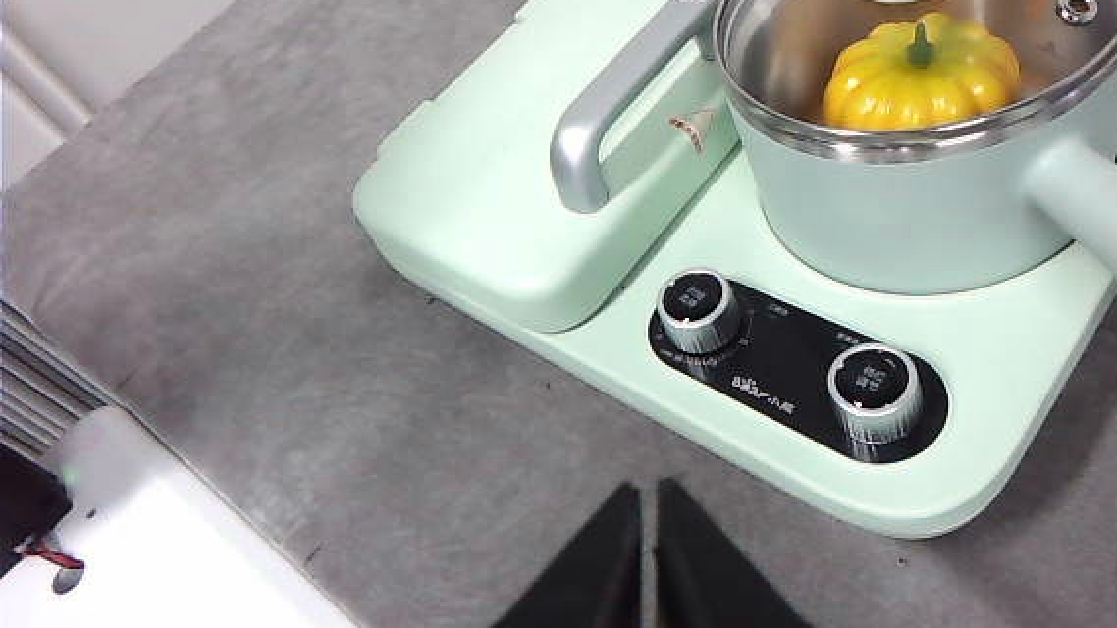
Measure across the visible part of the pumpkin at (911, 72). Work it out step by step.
True size ≈ 7.5 cm
Opposite edges: (827, 88), (1013, 54)
Size in the image = √((1013 - 827)² + (88 - 54)²) = 189 px
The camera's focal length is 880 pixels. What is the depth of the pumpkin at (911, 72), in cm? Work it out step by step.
Depth = focal length × true size / size in the image = 880 × 7.5 / 189 = 34.9 cm
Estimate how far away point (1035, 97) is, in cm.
29.3
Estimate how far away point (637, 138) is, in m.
0.41
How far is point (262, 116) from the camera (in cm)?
71.8
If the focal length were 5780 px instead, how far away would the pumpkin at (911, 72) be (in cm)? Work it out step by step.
Depth = focal length × true size / size in the image = 5780 × 7.5 / 189 = 229.4 cm
